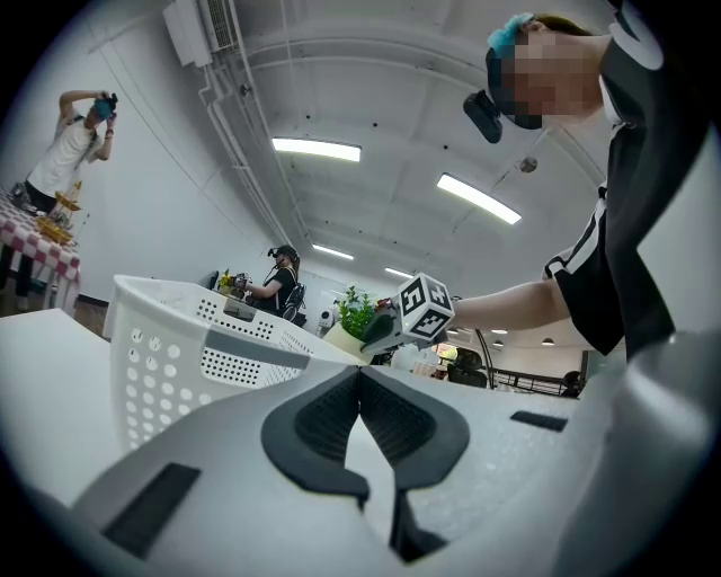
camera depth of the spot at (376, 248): 5.43 metres
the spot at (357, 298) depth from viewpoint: 0.39 metres
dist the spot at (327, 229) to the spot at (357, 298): 5.24 metres
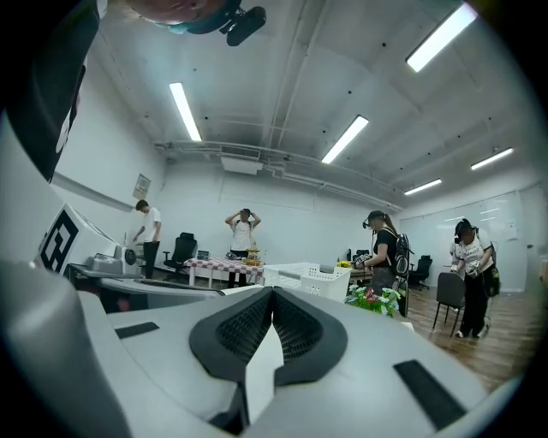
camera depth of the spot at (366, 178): 3.76 metres
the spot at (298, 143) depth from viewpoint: 3.02 metres
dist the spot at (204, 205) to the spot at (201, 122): 1.99 metres
